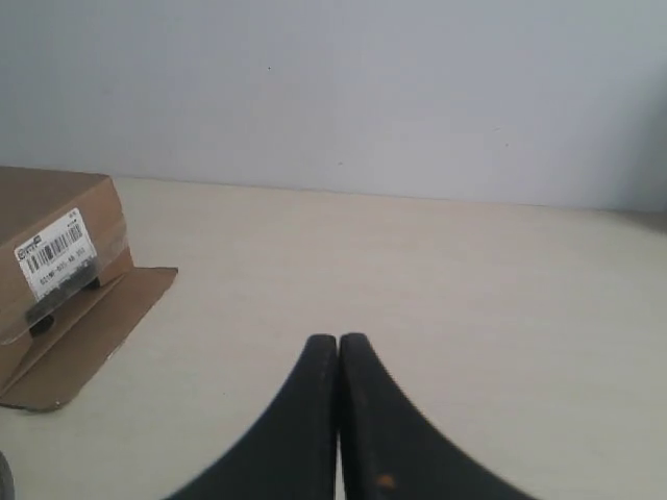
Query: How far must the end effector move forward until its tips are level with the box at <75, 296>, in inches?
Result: Approx. 11.6 in.
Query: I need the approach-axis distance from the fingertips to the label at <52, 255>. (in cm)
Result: Approx. 26.4 cm.
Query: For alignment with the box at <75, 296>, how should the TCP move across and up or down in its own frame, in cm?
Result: Left: 21.6 cm, then down: 13.3 cm.
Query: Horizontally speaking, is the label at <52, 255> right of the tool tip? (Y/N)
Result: N.
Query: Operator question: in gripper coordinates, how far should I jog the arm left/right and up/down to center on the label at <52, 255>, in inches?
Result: Left: 8.3 in, then down: 3.2 in.
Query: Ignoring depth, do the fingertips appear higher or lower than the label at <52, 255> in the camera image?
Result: Lower.
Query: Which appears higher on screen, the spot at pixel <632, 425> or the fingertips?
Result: The fingertips.
